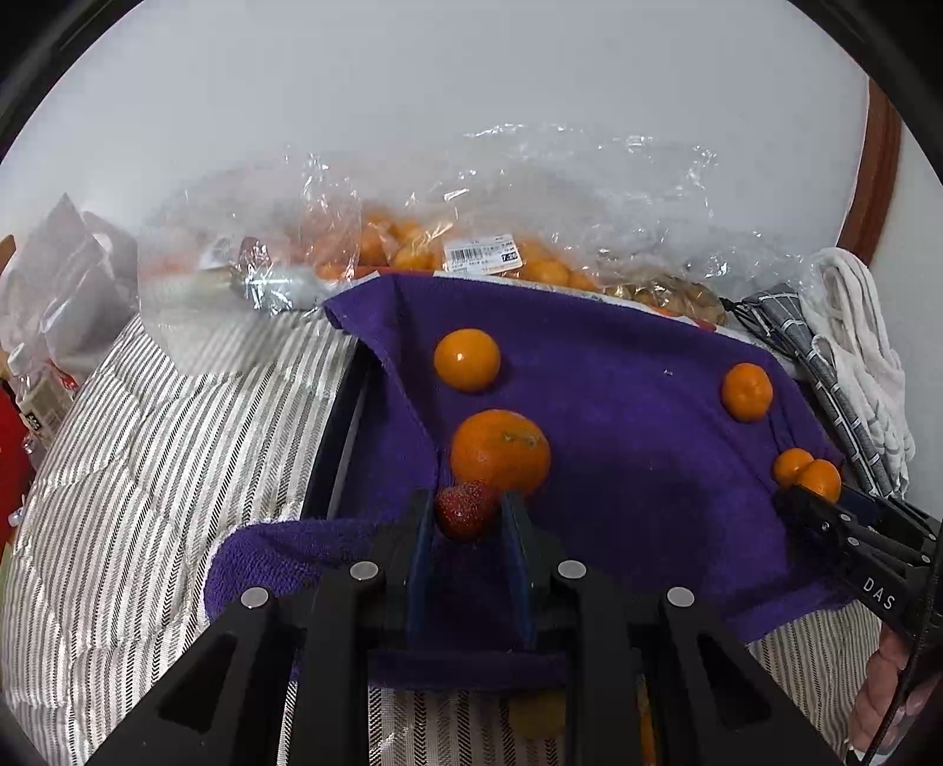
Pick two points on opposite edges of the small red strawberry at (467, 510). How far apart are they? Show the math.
Actual size ≈ 1.9 cm
Opposite edges: (467, 482), (467, 539)
Apparent size = 539 − 482 = 57 px
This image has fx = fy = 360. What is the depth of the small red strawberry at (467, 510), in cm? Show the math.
Depth = focal length × actual size / apparent size = 360 × 1.9 / 57 = 12.0 cm
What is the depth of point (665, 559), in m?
0.138
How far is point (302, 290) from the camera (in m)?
0.214
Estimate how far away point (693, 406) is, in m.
0.214
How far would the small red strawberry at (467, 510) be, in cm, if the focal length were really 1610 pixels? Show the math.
Depth = focal length × actual size / apparent size = 1610 × 1.9 / 57 = 53.7 cm
